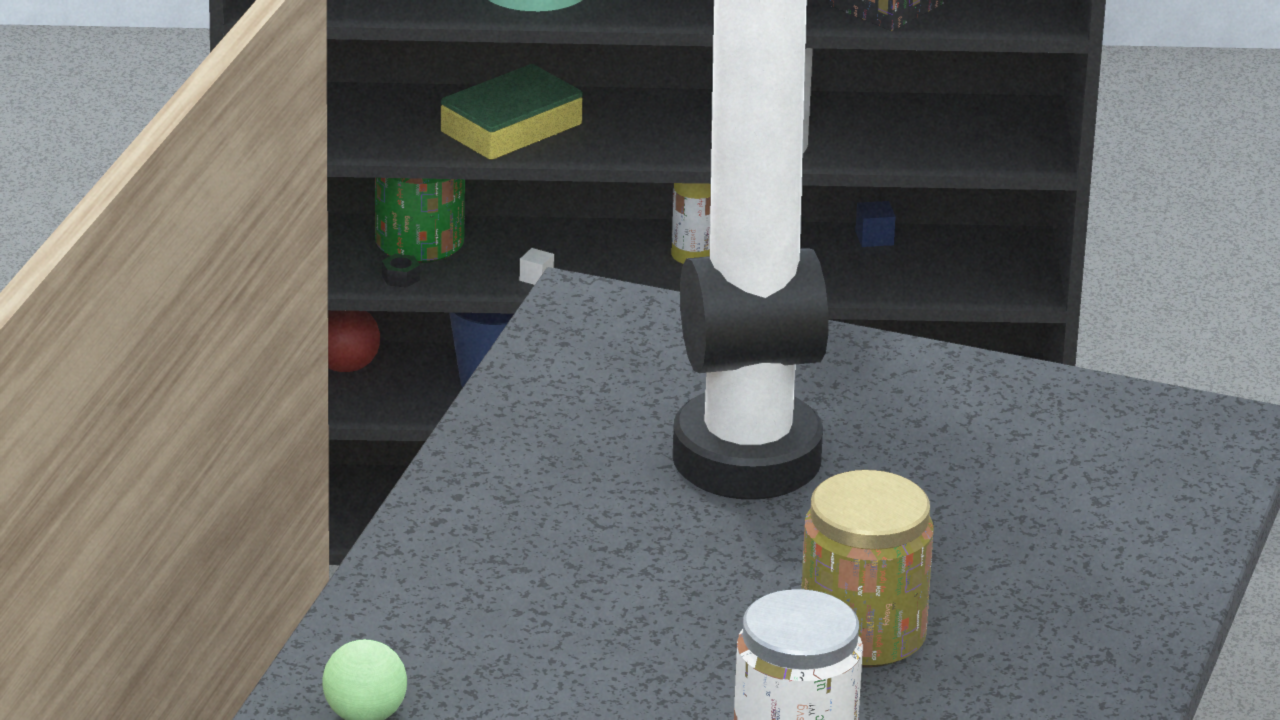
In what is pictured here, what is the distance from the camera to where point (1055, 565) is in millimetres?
3629

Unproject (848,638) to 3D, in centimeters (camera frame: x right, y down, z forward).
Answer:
(13.6, 18.2, 333.5)

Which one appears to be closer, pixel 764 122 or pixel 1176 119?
pixel 764 122

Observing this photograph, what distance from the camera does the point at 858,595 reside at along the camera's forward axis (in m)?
3.476

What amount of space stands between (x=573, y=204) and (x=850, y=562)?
5.029ft

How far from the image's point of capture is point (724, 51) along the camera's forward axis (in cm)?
355.8

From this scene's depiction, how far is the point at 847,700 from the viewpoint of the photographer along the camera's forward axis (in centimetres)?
335.2

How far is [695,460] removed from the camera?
3.689 meters

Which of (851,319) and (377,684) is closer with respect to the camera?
(377,684)

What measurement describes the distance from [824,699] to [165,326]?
651 mm

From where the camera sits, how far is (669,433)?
3.766 meters

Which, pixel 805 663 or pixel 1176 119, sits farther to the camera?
pixel 1176 119

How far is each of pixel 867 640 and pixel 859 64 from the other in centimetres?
146.6

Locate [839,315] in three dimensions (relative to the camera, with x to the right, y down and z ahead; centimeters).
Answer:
(18.9, -4.2, 483.2)

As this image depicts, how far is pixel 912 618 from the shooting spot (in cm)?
350.0

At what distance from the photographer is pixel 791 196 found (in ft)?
11.834

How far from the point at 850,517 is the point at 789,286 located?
23.3 cm
